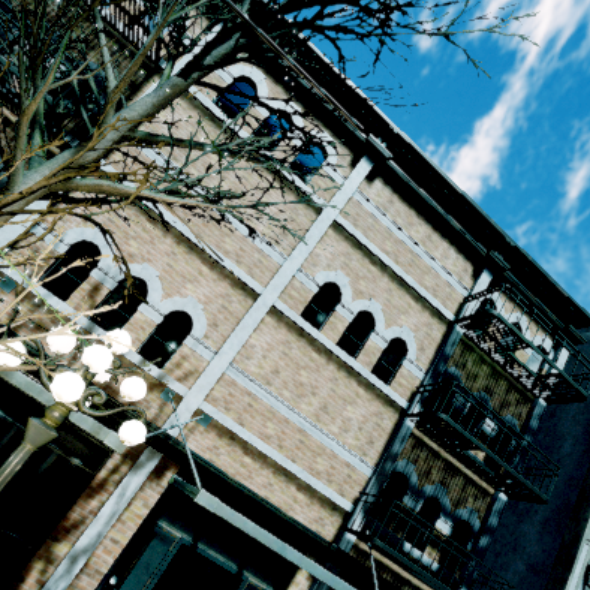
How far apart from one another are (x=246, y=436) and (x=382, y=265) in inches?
193

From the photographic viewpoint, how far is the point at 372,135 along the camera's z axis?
11380mm

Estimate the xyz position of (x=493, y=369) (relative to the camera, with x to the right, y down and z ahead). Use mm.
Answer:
(4851, 1833, 11289)

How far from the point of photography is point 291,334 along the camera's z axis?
972cm

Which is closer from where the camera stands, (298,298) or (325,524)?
(325,524)

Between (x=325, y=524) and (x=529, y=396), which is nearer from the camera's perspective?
(x=325, y=524)

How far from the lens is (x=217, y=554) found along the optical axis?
8213 millimetres

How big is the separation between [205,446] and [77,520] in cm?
232

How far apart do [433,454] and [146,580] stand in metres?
6.23

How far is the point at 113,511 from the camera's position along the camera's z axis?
7582 mm

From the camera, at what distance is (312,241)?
33.8ft

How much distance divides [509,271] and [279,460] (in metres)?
7.77

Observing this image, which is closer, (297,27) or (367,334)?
(297,27)

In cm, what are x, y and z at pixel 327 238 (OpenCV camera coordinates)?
(72, -115, 1064)

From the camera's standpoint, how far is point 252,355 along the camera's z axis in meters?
9.30

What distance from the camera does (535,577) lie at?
9.87m

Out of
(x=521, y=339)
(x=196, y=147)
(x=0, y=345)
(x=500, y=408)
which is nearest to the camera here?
(x=0, y=345)

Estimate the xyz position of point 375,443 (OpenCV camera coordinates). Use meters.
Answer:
(1.69, 3.15, 9.66)

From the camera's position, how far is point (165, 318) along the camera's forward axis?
29.9 feet

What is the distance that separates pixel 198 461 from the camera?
8221mm

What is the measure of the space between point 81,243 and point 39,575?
5532mm

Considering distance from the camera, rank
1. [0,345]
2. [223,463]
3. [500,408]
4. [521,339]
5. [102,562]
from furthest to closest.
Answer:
[500,408] > [521,339] > [223,463] > [102,562] > [0,345]

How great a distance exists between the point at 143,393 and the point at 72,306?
15.1 feet
